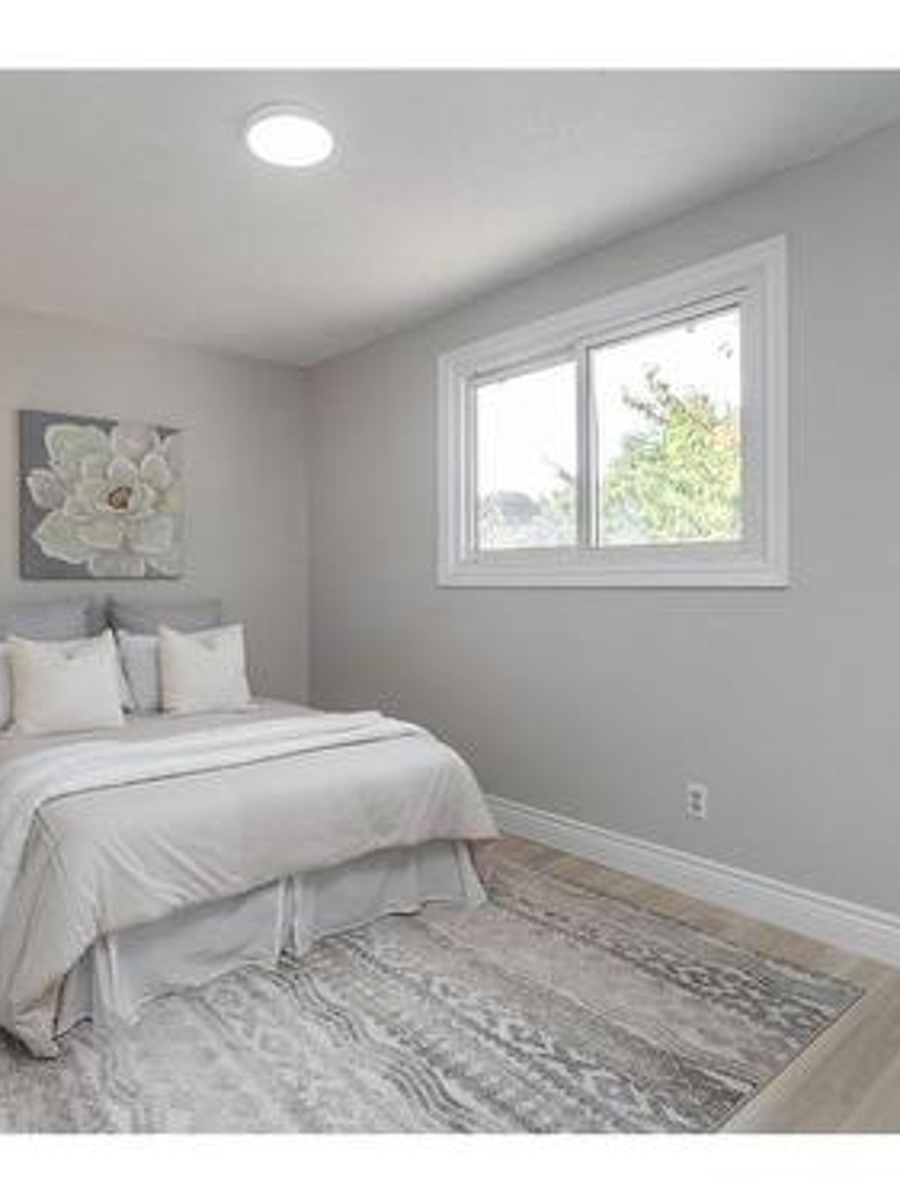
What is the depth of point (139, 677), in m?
3.34
